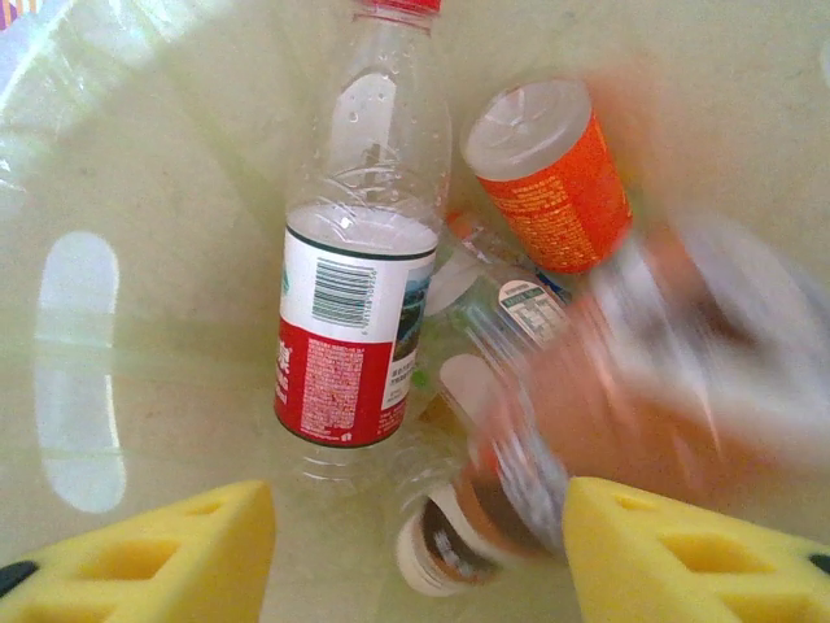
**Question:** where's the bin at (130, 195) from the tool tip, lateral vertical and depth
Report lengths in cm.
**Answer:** left: 9.5 / up: 3.3 / forward: 10.0

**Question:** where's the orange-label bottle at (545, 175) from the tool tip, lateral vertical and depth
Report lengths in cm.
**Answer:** right: 5.5 / up: 3.0 / forward: 14.9

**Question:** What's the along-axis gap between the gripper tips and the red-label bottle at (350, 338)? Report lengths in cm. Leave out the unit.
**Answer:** 10.5

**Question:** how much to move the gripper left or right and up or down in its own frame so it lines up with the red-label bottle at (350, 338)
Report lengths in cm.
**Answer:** left: 2.5 / down: 2.3

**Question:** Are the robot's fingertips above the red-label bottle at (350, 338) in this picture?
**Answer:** no

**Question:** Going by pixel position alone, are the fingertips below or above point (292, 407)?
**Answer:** below

